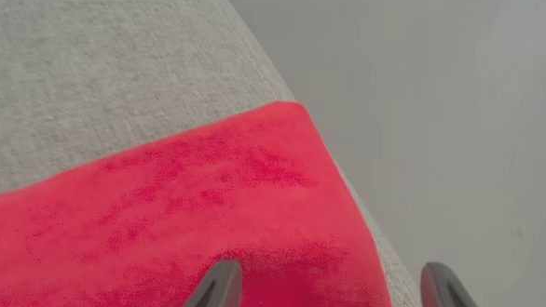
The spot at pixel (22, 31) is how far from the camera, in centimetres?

Its depth is about 21.5 centimetres.

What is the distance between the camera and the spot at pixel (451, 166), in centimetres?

Maybe 55.5 centimetres.

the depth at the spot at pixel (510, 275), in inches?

Roughly 19.1 inches.

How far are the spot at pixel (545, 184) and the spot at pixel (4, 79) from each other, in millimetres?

They're about 581 millimetres apart.

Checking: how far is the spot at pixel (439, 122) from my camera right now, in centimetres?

Roughly 58.9 centimetres from the viewpoint.

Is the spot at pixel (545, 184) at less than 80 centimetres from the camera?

yes

